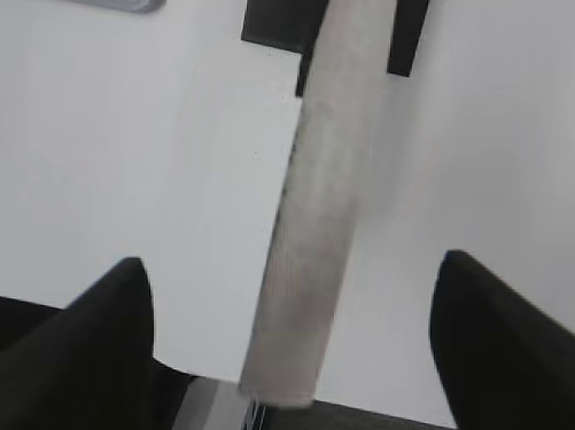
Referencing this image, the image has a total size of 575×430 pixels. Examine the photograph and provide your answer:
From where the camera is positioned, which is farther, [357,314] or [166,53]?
[357,314]

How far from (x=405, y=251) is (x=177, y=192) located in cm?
12.1

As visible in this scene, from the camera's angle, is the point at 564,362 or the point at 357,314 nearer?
the point at 564,362

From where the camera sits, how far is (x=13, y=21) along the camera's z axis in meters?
0.261

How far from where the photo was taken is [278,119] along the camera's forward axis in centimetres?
27.0

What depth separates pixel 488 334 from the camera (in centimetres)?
9.3

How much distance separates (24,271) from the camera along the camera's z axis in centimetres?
30.9

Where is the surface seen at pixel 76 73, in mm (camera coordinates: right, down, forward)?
(-100, -67, 268)

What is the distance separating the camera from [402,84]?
0.854 feet

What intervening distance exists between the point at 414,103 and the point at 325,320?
0.511 feet

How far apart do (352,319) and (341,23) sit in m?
0.215

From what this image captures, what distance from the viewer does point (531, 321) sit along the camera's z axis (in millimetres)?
90

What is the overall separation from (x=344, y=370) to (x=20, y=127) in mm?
213

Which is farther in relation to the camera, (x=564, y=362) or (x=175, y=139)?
(x=175, y=139)

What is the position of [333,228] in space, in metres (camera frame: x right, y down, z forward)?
(0.011, 0.003, 0.131)

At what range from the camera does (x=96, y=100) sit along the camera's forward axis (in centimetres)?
27.2

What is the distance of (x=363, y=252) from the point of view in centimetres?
29.4

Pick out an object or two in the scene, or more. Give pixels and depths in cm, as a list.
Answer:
- handle (326,158): 12.5 cm
